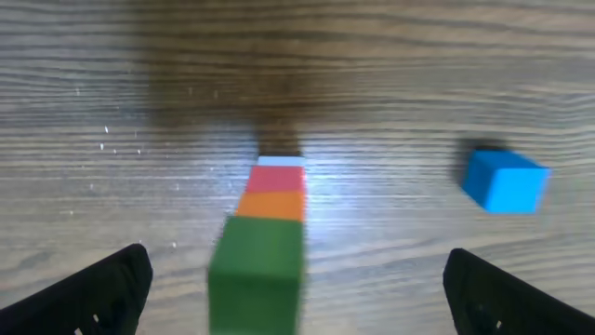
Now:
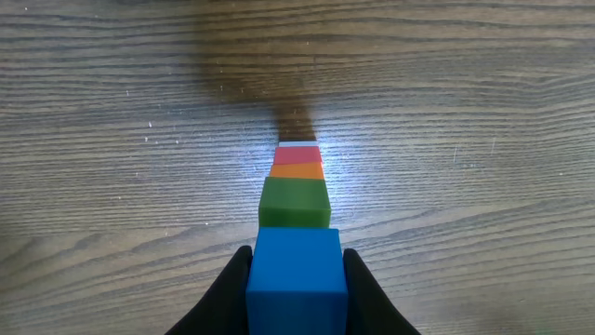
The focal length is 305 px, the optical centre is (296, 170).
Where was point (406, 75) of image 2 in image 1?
[413, 85]
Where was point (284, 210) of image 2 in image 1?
[244, 274]
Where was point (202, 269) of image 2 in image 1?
[169, 294]
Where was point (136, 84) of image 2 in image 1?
[88, 81]
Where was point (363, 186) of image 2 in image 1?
[357, 210]
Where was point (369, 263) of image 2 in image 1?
[359, 295]
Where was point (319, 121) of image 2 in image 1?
[307, 134]
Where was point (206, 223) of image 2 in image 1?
[174, 245]
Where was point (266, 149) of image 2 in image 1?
[244, 164]
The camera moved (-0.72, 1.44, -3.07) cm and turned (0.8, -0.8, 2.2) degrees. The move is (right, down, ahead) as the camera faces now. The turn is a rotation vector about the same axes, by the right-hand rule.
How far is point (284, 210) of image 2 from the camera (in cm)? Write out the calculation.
Match in image 1: (244, 274)
Lens distortion: small
Without the rotation = (244, 274) rotated by (-0.8, 0.8, -2.2) degrees = (252, 280)
Parallax in y = 280 - 210 = 70 px
Pixels from centre = 280 - 170 = 110 px
Depth = (focal length * move down - pixels from centre * move ahead) / parallax = (305 * 1.44 - 110 * (-3.07)) / 70 = (439.2 - (-337.7)) / 70 = 776.9 / 70 = 11.1 cm
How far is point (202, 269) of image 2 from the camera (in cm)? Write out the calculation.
Match in image 1: (169, 294)
Lens distortion: small
Without the rotation = (169, 294) rotated by (-0.8, 0.8, -2.2) degrees = (178, 303)
Parallax in y = 303 - 269 = 34 px
Pixels from centre = 303 - 170 = 133 px
Depth = (focal length * move down - pixels from centre * move ahead) / parallax = (305 * 1.44 - 133 * (-3.07)) / 34 = (439.2 - (-408.31)) / 34 = 847.51 / 34 = 24.9 cm
